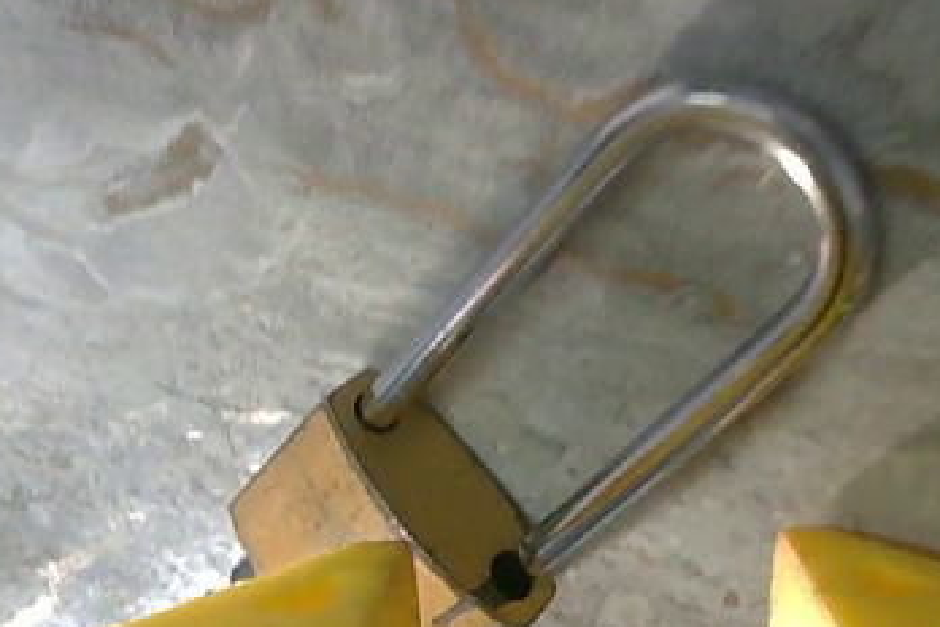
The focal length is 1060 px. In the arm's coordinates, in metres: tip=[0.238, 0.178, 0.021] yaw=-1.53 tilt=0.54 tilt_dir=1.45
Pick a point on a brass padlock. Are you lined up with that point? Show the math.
Brass padlock: at (382, 498)
Spot straight below the gripper: (649, 525)
Error right in the image ≈ -0.023 m
Error up in the image ≈ 0.002 m
Image right, in the arm's axes = (cos(yaw), sin(yaw)) = (cos(-1.53), sin(-1.53)) = (0.041, -0.999)
Image up, in the arm's axes = (-sin(yaw), cos(yaw)) = (0.999, 0.041)
Move = error right * image right + error up * image up = -0.023 * (0.041, -0.999) + 0.002 * (0.999, 0.041) = (0.001, 0.023) m
Goal = tip + move = (0.238, 0.178) + (0.001, 0.023) = (0.239, 0.201) m
Length of the move = sqrt(0.001^2 + 0.023^2) = 0.023 m
Lined up (within 0.02 m)? 0.023 >= 0.02, so no
